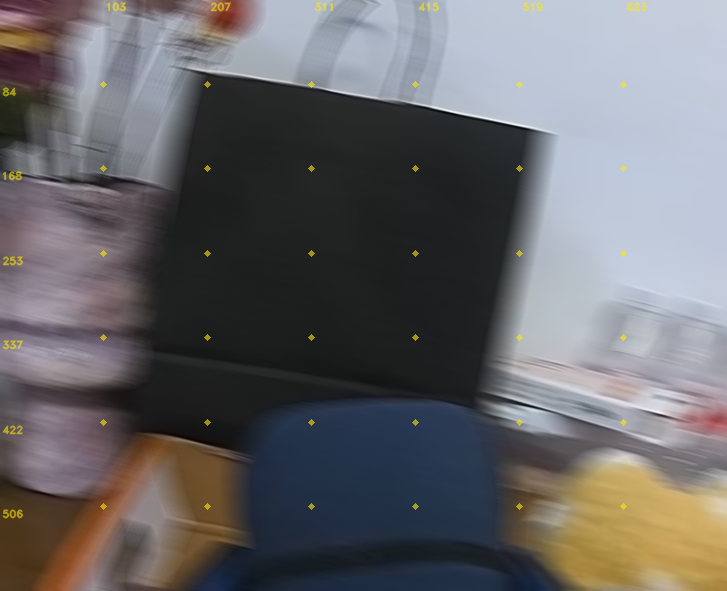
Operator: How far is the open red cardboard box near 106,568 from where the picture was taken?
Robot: 0.33 m.
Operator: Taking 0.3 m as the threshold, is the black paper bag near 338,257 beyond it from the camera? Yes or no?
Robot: Yes.
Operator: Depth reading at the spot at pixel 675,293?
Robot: 0.61 m.
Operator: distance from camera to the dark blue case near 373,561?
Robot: 0.12 m.
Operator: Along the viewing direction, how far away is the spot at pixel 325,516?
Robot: 0.13 m.
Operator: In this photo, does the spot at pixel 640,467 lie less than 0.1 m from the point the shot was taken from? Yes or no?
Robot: No.
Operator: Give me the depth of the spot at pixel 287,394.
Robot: 0.48 m.
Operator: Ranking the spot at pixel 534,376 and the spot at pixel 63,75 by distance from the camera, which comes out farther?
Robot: The spot at pixel 534,376.
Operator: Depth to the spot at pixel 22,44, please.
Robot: 0.34 m.
